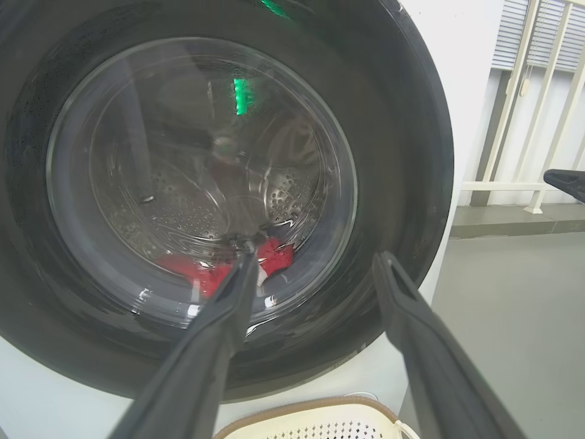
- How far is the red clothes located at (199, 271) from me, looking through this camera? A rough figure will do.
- Somewhere near 0.42 m.
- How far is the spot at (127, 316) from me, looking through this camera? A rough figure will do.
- Somewhere near 0.34 m.
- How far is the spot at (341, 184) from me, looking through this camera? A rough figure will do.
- Somewhere near 0.35 m.
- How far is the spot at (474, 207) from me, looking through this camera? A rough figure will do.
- Somewhere near 1.64 m.
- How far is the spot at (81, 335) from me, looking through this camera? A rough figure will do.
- Somewhere near 0.32 m.
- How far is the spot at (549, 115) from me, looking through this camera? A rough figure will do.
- Somewhere near 1.33 m.
